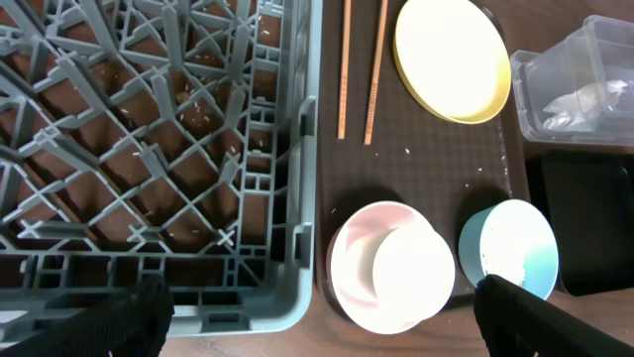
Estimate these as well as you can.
* **sideways offset of the white bowl at [347, 263] from fingertips (centimetres; use signs: + is right):** 2.5
* **the small white cup at [410, 268] left-right offset (centimetres; use signs: + is right):** 7.4
* **distance from camera to the white bowl at [347, 263] (centimetres):** 28.0
